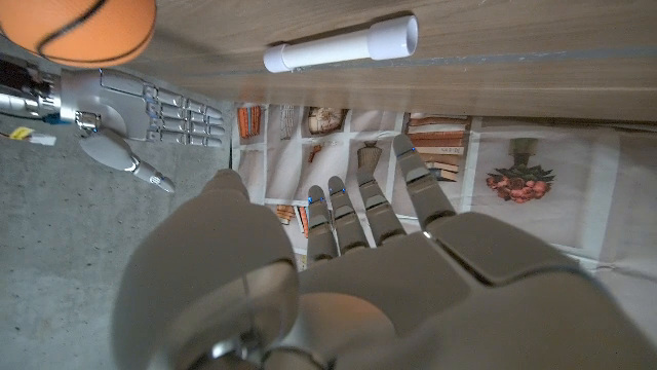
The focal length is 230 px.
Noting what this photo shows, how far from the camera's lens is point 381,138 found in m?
0.61

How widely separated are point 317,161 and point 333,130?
10.3 cm

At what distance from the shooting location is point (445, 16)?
224mm

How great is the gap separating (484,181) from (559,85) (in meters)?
0.20

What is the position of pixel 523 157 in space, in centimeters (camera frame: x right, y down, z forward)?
(38.0, -5.8, 43.5)

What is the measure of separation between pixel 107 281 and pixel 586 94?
4.084 ft

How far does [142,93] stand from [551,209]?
0.71 metres

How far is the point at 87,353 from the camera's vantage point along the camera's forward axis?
76.7 cm

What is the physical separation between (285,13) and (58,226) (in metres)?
0.86

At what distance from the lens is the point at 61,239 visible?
66.3 centimetres

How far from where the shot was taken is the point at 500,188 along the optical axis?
454mm

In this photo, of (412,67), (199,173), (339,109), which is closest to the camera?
(412,67)

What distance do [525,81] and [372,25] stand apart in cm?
23.6

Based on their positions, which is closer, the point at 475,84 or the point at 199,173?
the point at 475,84

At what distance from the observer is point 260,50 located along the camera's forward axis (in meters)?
0.39

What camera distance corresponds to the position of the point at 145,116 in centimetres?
35.3

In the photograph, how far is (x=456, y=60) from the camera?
29.5 cm

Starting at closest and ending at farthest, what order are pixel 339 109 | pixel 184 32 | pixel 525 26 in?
1. pixel 525 26
2. pixel 184 32
3. pixel 339 109

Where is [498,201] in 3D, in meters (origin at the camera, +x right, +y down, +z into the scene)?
(0.350, 0.021, 0.457)

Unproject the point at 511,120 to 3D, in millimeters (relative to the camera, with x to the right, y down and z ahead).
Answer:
(371, -127, 451)

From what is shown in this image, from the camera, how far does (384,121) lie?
60.5cm

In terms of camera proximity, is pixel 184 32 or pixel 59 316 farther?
pixel 59 316
